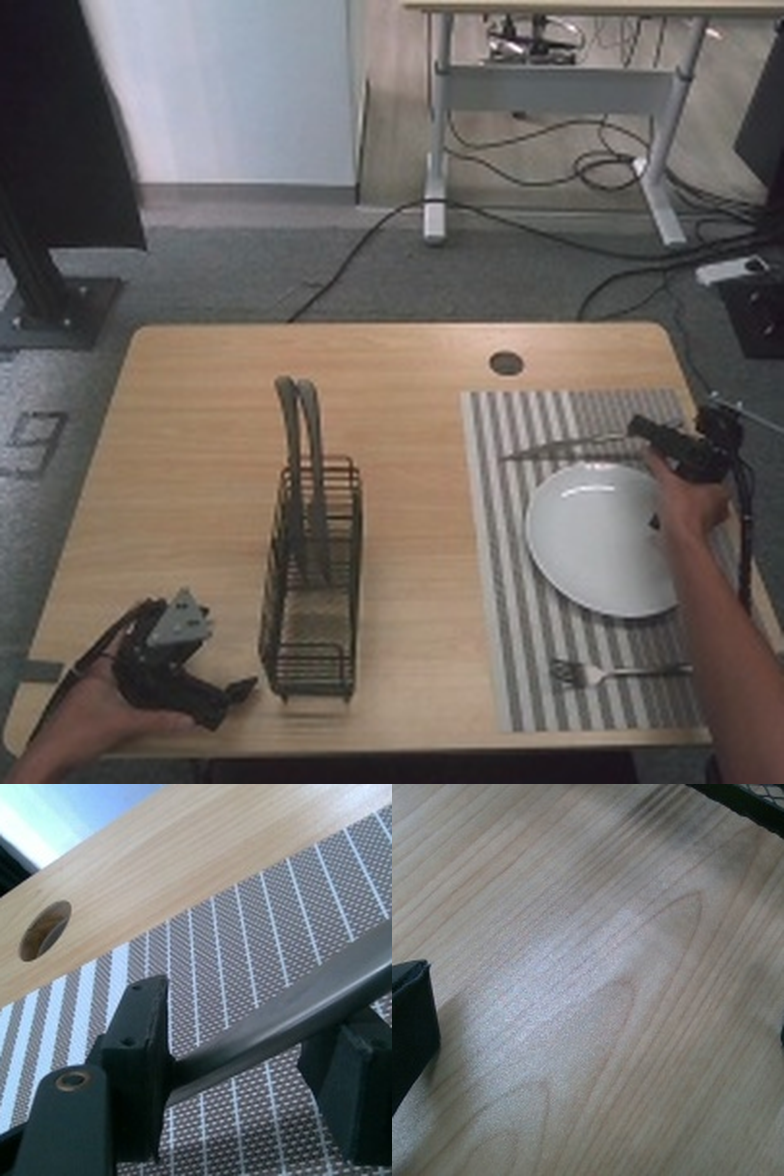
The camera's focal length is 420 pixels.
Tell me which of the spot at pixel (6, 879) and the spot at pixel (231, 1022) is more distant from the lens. The spot at pixel (6, 879)
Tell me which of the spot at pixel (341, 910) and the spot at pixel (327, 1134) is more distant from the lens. The spot at pixel (341, 910)
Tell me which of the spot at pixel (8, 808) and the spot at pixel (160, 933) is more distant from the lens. The spot at pixel (8, 808)
